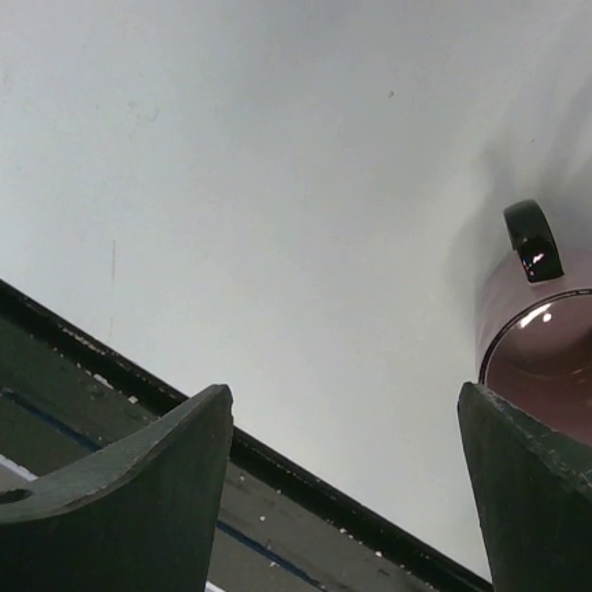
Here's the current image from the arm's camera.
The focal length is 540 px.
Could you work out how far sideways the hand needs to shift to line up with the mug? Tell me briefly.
Something like 0.131 metres to the right.
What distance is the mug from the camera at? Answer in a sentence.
The depth is 0.305 metres.
